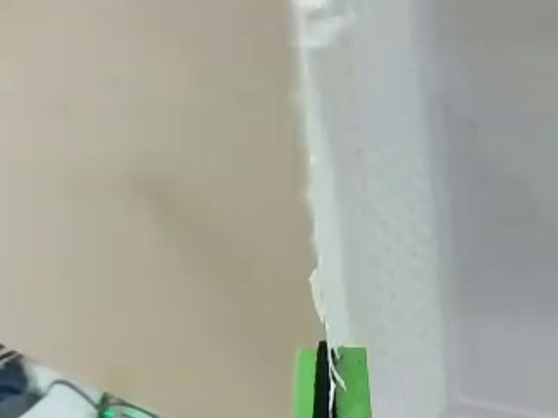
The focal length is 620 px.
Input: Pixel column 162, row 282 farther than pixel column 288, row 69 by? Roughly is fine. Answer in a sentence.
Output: It's 6 inches deeper.
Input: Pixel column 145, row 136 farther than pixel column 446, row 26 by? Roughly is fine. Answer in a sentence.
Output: It's 6 inches deeper.
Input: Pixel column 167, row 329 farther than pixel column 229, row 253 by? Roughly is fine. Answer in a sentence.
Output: It's 3 inches deeper.
